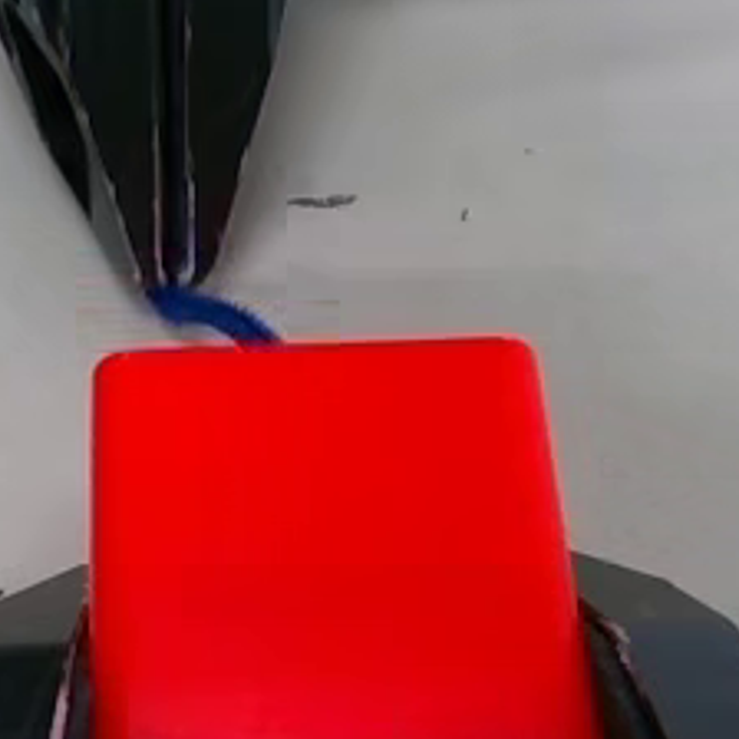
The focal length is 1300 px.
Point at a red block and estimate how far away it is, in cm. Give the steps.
Location: (338, 651)
Edge pixels: (92, 618), (573, 597)
Size in pixels = √((573 − 92)² + (618 − 597)²) = 481 px
Actual size ≈ 2.8 cm
Depth = focal length × actual size / size in pixels = 1300 × 2.8 / 481 = 7.6 cm
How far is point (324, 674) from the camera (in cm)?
7.4
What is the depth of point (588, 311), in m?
0.117
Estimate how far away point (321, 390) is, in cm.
8.3
